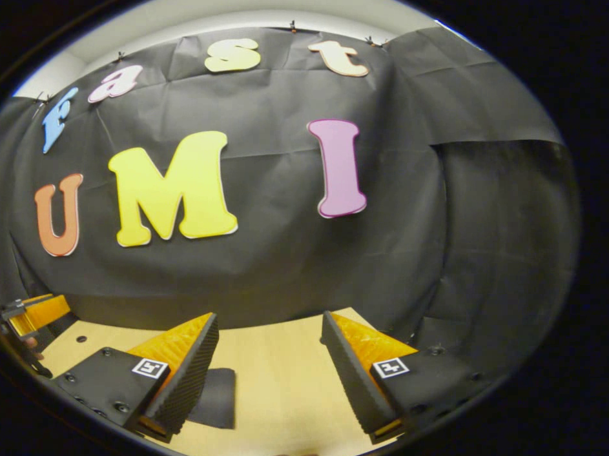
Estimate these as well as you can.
depth at the table at [276, 382] = 0.349 metres
farther object (the spot at pixel [348, 285] | the spot at pixel [254, 275]) = the spot at pixel [348, 285]
the spot at pixel [266, 327] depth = 0.605 metres
the spot at pixel [259, 119] z-depth = 0.535 metres
distance camera to the spot at pixel [175, 286] = 0.487 metres
